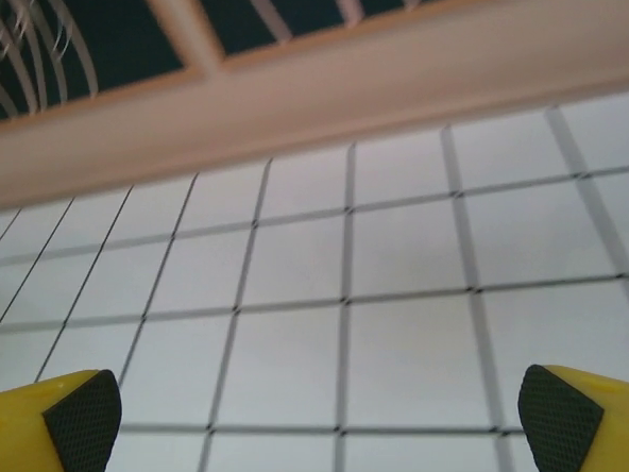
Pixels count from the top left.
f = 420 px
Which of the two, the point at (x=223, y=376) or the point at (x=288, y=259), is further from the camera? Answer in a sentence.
I think the point at (x=288, y=259).
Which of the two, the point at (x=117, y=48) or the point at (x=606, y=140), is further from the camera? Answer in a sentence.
I think the point at (x=117, y=48).
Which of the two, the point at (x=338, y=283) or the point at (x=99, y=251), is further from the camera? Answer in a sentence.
I think the point at (x=99, y=251).
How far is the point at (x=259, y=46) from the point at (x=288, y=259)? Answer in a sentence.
It's about 22.5 cm.
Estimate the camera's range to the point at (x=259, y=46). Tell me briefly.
Maybe 43.2 cm.
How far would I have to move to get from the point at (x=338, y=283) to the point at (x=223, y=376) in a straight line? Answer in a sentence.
It comes to 12.0 cm.
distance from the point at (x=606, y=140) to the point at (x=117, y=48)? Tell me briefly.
About 48.9 cm apart.
